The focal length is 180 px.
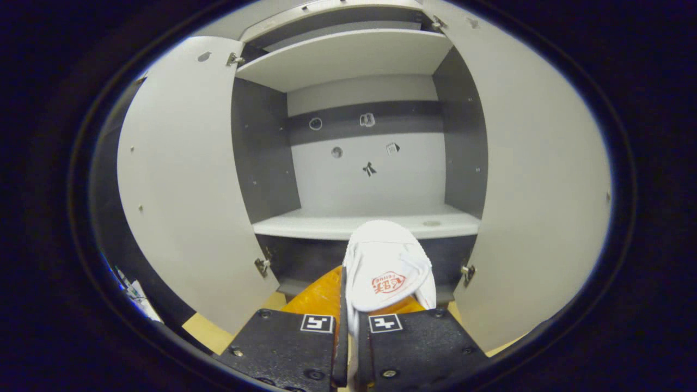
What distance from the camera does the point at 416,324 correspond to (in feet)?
0.19

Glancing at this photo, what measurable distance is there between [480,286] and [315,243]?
550 mm

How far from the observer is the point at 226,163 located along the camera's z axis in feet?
0.92

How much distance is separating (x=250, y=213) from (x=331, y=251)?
1.057 feet

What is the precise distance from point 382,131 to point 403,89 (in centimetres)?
17.8

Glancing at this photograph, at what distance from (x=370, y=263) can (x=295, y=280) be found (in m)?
0.40

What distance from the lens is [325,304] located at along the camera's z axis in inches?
3.63

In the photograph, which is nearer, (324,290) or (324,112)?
(324,290)

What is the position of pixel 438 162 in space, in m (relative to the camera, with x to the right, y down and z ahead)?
(0.272, -0.131, 0.474)

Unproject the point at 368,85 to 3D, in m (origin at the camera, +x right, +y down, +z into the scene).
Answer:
(0.059, -0.402, 0.426)

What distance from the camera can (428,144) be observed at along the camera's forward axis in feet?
1.51

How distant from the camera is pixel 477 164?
25.8cm

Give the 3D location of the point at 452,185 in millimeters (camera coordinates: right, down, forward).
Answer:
(290, -45, 426)

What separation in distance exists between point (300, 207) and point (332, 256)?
226 mm

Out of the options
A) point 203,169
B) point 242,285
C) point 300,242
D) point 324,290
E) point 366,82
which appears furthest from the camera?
point 300,242

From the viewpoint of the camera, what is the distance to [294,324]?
2.39 inches

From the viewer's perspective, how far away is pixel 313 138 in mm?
520

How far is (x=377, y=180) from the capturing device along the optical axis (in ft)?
1.75

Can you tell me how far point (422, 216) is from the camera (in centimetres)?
37.9

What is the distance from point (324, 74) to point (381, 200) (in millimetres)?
484

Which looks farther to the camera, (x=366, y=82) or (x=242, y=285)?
(x=366, y=82)

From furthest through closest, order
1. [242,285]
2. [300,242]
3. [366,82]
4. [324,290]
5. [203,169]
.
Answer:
1. [300,242]
2. [366,82]
3. [242,285]
4. [203,169]
5. [324,290]

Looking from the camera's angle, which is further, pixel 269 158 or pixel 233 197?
pixel 269 158
